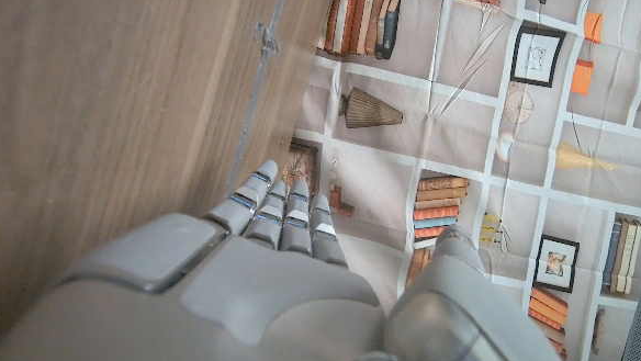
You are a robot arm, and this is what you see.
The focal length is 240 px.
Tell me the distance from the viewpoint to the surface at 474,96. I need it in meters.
0.507 m

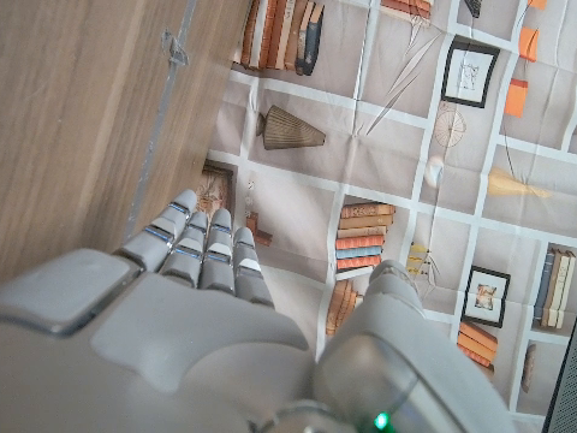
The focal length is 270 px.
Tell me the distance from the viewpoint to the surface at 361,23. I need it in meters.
0.537 m

